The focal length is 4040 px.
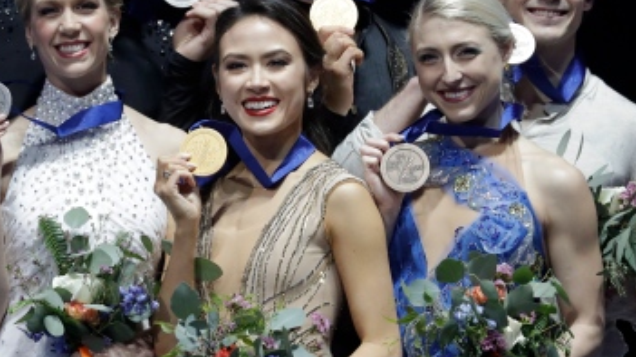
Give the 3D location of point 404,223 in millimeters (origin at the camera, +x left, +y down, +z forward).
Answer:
(-168, 88, 7822)

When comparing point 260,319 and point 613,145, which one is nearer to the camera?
point 260,319

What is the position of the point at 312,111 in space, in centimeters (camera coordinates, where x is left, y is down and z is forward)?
(1, -14, 841)

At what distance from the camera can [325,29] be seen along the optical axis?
327 inches

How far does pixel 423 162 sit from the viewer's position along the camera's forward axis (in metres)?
7.70

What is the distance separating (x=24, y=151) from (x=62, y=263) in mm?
520

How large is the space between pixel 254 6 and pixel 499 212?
27.1 inches

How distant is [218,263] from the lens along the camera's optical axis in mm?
7706

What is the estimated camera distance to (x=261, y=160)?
786 centimetres

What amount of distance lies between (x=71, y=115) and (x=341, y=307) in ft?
2.28

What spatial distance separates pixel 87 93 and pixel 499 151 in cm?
86

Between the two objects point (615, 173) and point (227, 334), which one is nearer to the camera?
point (227, 334)

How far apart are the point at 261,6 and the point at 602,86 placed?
1.23 m

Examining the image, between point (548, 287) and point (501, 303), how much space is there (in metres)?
0.16

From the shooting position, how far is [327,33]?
27.2 ft

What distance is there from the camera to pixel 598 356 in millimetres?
8539

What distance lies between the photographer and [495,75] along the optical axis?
7807mm

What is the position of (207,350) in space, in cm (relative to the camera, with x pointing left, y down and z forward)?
(20, 31, 722)

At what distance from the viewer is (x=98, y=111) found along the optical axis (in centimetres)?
799

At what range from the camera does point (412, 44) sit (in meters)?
7.93
